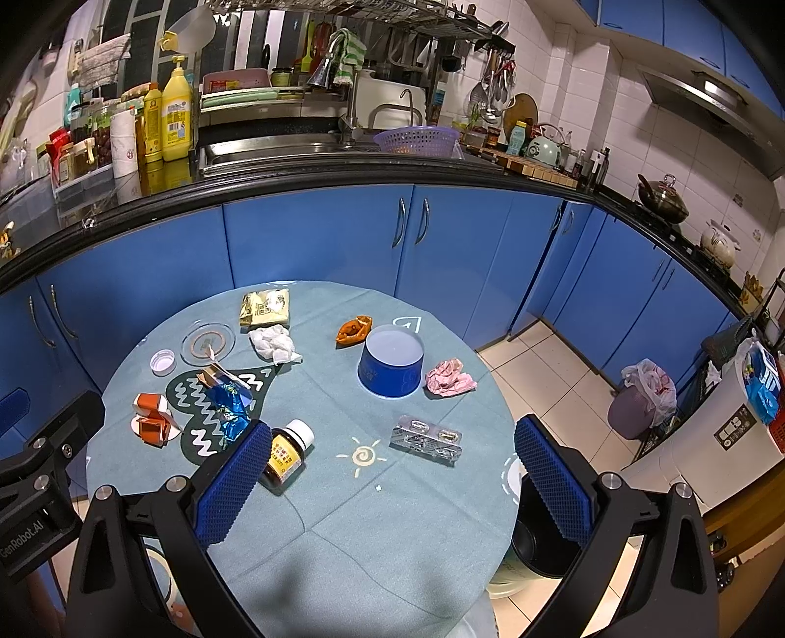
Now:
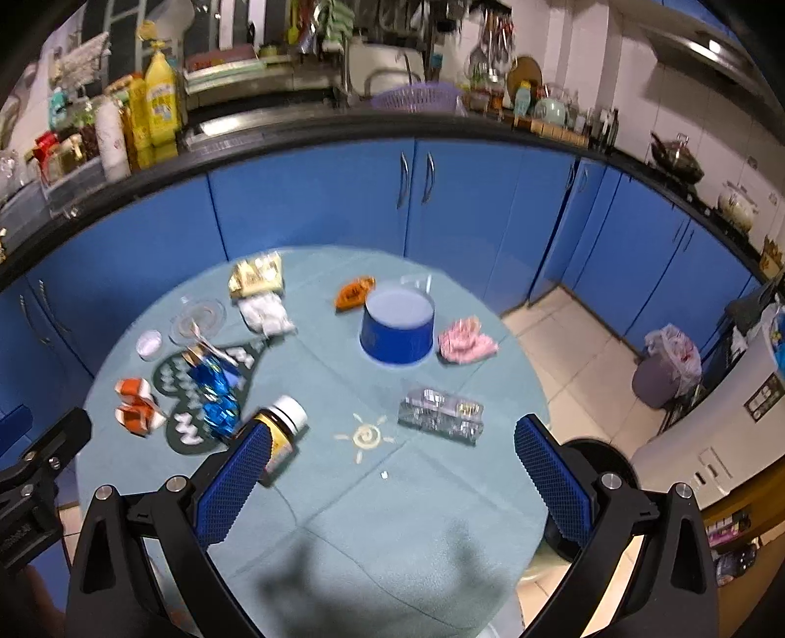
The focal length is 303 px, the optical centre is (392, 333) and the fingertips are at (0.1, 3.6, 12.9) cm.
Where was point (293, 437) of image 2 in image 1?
[304, 454]
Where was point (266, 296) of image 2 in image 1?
[274, 327]
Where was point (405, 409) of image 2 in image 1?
[396, 434]
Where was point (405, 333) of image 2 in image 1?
[398, 371]
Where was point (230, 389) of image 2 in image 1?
[245, 410]
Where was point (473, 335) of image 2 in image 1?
[455, 373]
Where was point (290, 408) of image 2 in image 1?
[301, 430]
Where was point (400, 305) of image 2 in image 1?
[394, 346]
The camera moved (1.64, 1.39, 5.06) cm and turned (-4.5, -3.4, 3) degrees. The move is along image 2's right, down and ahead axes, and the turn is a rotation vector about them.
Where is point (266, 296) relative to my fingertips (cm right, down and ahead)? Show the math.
In image 1: (274, 327)
Lens distortion: too large to triangulate
Estimated depth ≈ 32.7 cm
Right of the camera ≈ -14.6 cm
Down from the camera ≈ -4.4 cm
Offset = (right, down, depth) - fingertips = (-14.6, -4.4, 32.7) - (0.1, 3.6, 12.9) = (-14.7, -8.0, 19.8) cm
Between the fingers? no
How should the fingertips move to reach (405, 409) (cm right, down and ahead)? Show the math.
In image 1: (396, 434)
Lens distortion: too large to triangulate
Estimated depth ≈ 25.8 cm
Right of the camera = (x - centre x) × depth / focal length = (405 - 392) × 25.8 / 303 = 1.1 cm
Down from the camera = (y - centre y) × depth / focal length = (409 - 333) × 25.8 / 303 = 6.5 cm
Offset = (right, down, depth) - fingertips = (1.1, 6.5, 25.8) - (0.1, 3.6, 12.9) = (1.0, 2.9, 12.9) cm
Between the fingers? no
